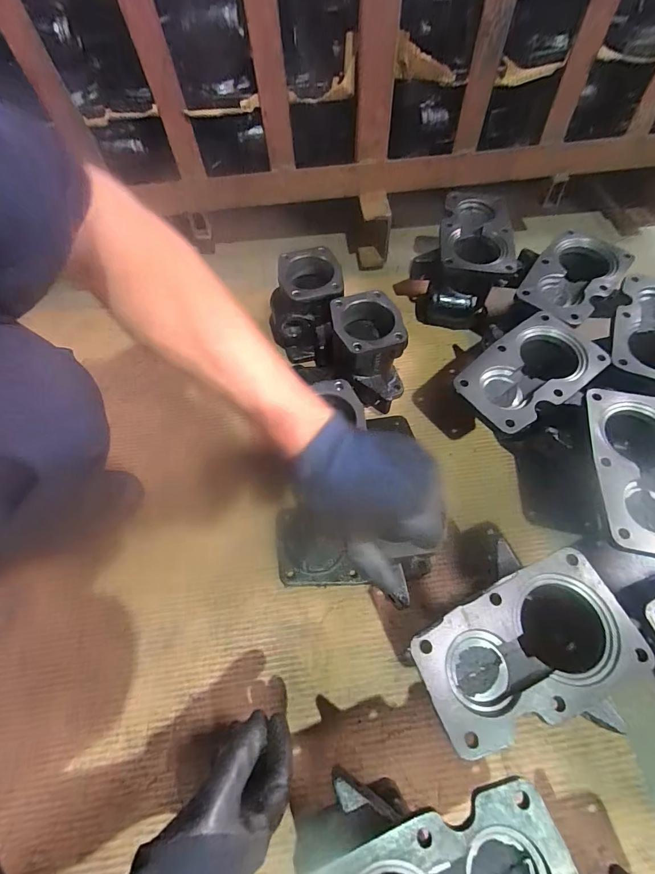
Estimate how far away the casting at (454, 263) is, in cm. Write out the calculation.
Edge pixels: (502, 198), (428, 324)
Real span ~ 24.5 cm
Span in pixels = sqrt((502 - 428)**2 + (324 - 198)**2) = 146 px
Focal length ~ 390 px
Distance from the camera = focal length * real span / span in pixels = 390 * 24.5 / 146 = 65.4 cm
